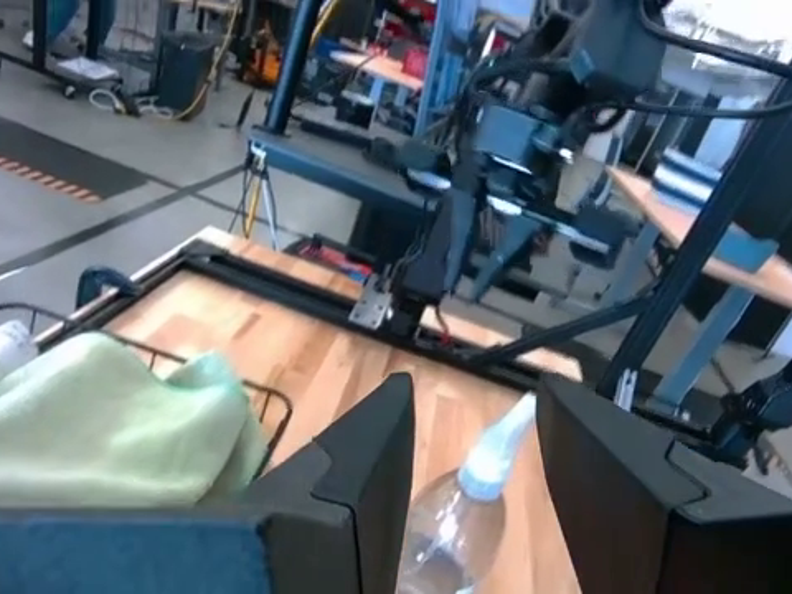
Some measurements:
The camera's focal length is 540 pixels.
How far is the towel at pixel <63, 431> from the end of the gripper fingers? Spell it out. Thirty-eight centimetres
